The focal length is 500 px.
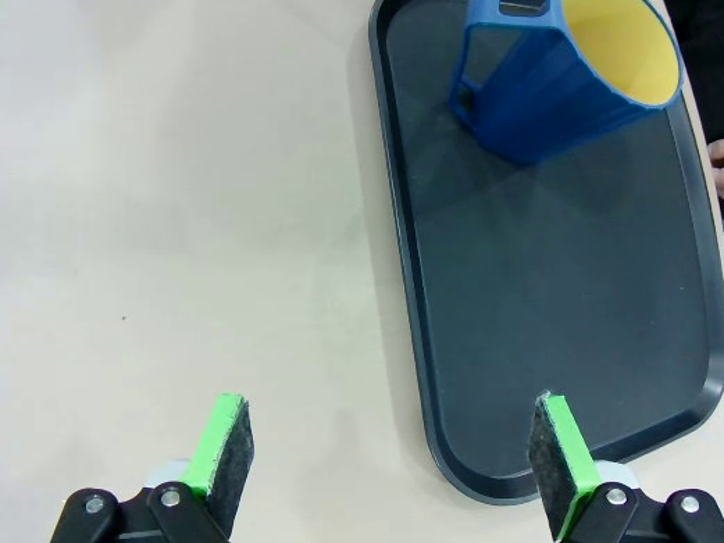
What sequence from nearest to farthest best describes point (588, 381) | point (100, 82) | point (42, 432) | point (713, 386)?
point (42, 432) < point (100, 82) < point (588, 381) < point (713, 386)

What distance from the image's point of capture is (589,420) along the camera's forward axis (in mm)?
297

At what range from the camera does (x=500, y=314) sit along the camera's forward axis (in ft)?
0.957

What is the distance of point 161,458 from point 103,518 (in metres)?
0.178

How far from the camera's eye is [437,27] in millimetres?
305

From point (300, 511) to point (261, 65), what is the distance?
0.258m

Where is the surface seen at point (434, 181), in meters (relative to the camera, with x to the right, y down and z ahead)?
(0.043, -0.054, 0.292)

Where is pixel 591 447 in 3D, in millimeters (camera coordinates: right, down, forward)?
(153, 120, 298)

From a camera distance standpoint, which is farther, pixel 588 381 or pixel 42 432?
pixel 588 381

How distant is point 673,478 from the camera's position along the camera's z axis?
312mm

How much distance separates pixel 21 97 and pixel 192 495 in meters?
0.277

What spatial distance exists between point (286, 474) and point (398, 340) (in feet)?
0.319

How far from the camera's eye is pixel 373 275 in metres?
0.280

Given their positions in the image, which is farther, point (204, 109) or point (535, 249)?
point (535, 249)

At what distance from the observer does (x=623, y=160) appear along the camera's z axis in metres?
0.328

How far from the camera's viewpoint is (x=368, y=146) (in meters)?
0.288

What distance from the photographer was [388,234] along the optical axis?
0.284 meters
